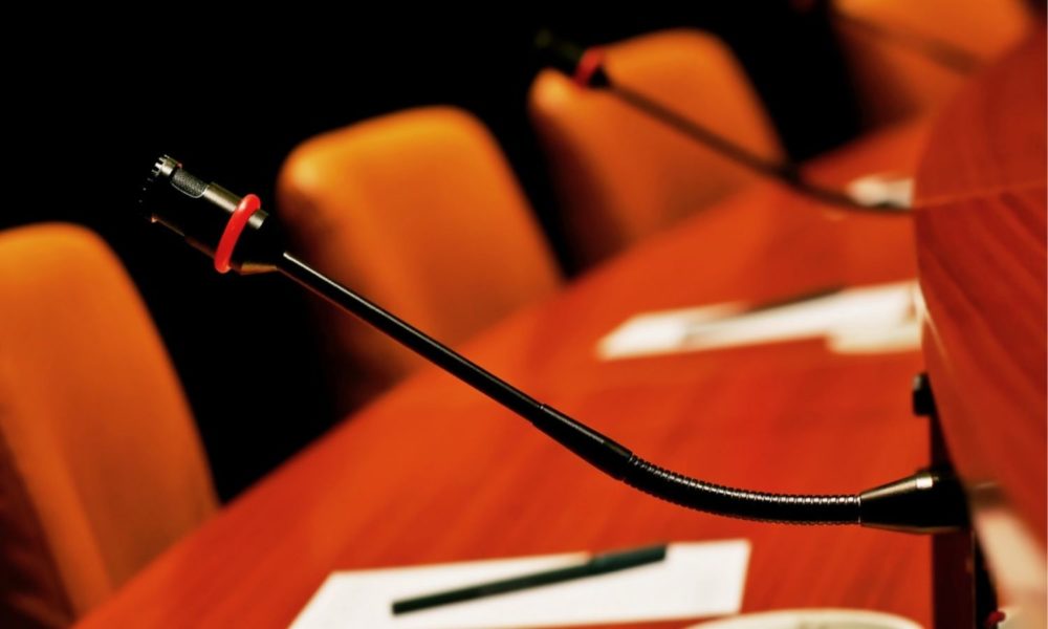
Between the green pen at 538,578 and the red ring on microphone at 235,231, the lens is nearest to the red ring on microphone.
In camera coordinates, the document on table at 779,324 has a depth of 138 centimetres.
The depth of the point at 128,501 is 128 centimetres.
